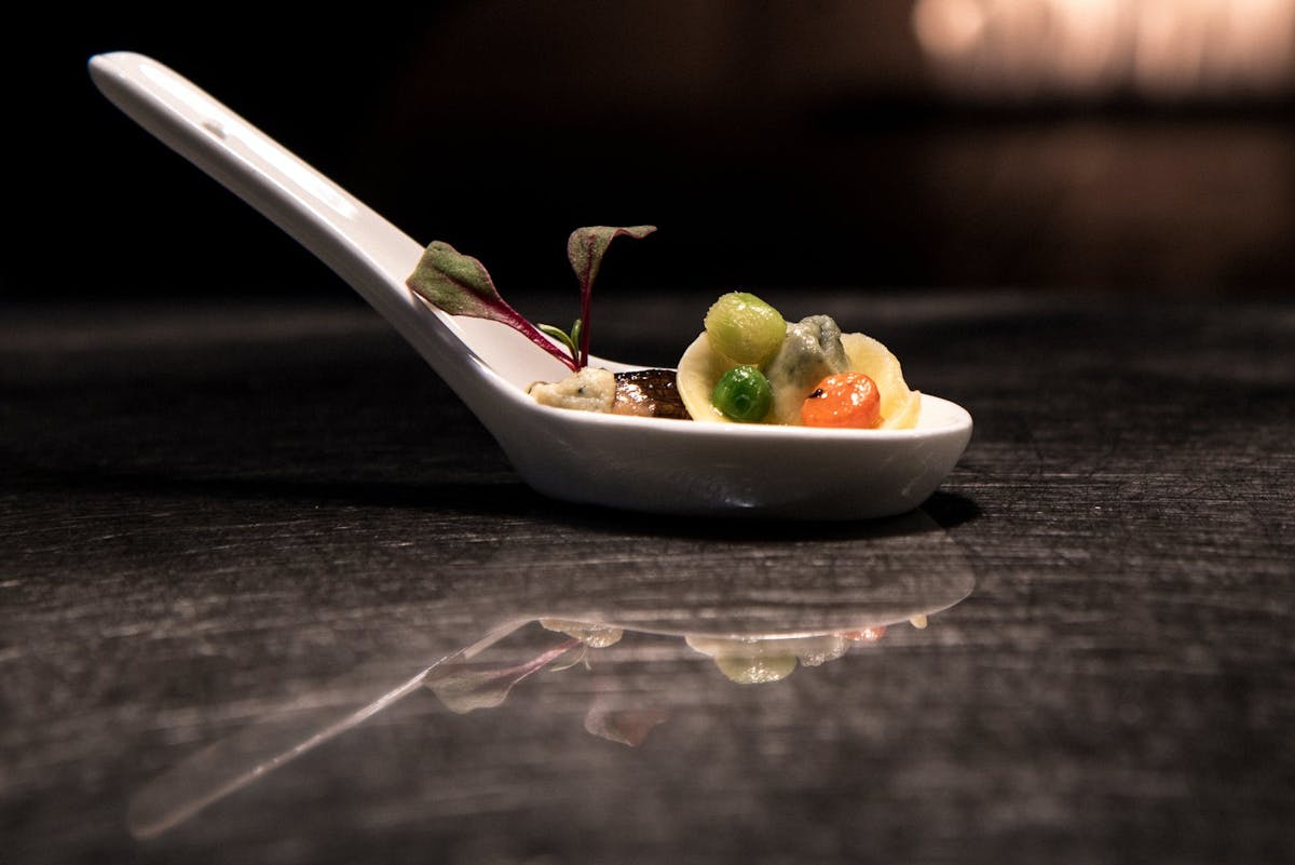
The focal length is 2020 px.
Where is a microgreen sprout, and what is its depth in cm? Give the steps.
Pixel: (486, 300)
Opposite edges: (413, 291), (654, 231)
Size in pixels = sqrt((654 - 413)^2 + (291 - 231)^2) = 248 px
True size: about 3.7 cm
Distance = focal length * true size / size in pixels = 2020 * 3.7 / 248 = 30.1 cm
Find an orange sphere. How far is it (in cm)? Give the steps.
Pixel: (843, 403)
Opposite edges: (801, 407), (881, 399)
Size in pixels = sqrt((881 - 801)^2 + (407 - 399)^2) = 80 px
True size: about 1.1 cm
Distance = focal length * true size / size in pixels = 2020 * 1.1 / 80 = 27.8 cm
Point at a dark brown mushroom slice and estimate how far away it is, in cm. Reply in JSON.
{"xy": [649, 395], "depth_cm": 29.0}
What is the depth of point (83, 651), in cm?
23.8
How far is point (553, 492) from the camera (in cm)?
29.3
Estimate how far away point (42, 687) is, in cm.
22.8
